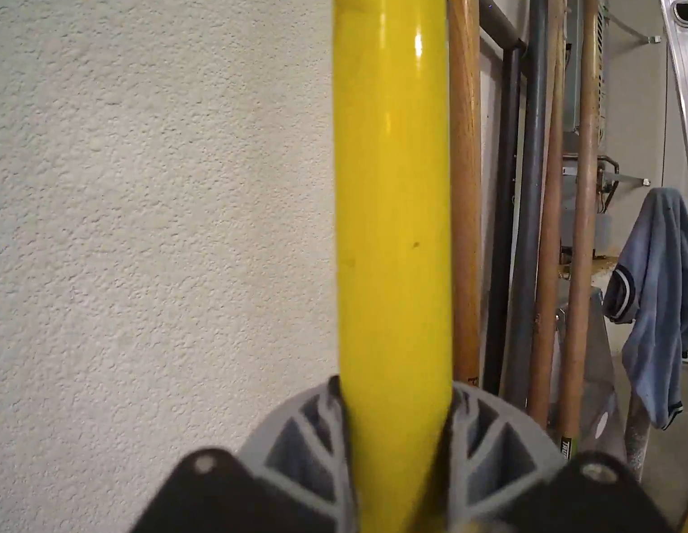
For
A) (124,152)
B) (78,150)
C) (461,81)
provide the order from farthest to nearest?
(461,81) > (124,152) > (78,150)

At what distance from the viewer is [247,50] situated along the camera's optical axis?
1.062 feet

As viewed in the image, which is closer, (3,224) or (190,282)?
(3,224)

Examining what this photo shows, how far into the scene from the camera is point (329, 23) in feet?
1.254

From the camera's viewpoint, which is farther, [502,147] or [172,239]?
[502,147]

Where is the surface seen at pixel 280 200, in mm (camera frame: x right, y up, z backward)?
(-53, 54, -364)

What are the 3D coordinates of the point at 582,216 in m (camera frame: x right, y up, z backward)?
(0.382, 0.080, -0.656)

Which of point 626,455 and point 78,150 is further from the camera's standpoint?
point 626,455

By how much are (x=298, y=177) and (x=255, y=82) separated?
83 mm

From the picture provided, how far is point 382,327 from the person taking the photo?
3.97 inches

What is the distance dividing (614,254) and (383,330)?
2.744m

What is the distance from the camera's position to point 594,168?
0.673m

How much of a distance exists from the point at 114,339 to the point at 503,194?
543 millimetres

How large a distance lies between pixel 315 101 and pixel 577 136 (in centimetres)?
53.5

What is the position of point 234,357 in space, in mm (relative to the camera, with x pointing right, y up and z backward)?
(-85, -70, -344)

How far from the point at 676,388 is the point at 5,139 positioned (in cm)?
127.7

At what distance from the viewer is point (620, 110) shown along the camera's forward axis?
235.9cm

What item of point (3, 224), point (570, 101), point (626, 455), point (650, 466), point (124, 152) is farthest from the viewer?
point (650, 466)

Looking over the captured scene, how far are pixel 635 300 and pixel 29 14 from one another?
46.42 inches

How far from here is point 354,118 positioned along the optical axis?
98mm

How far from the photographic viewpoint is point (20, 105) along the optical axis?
0.219m

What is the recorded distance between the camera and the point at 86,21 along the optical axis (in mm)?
237

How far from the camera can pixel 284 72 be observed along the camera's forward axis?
1.154 ft
